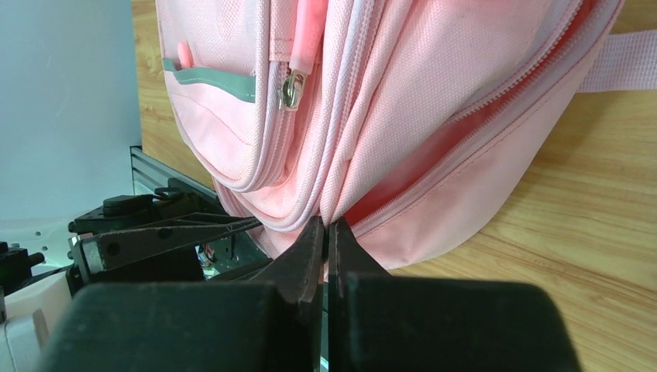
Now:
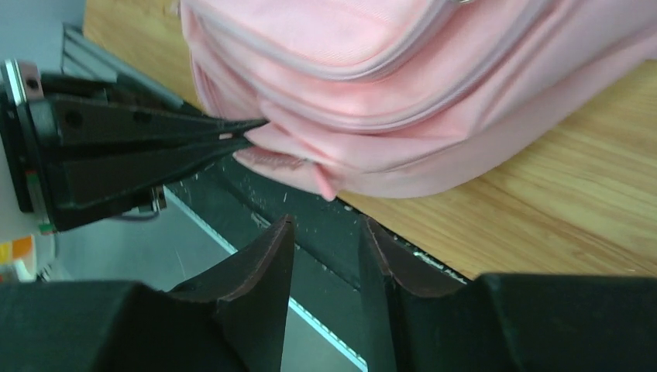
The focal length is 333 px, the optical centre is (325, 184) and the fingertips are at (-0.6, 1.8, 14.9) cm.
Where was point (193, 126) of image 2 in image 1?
[207, 232]
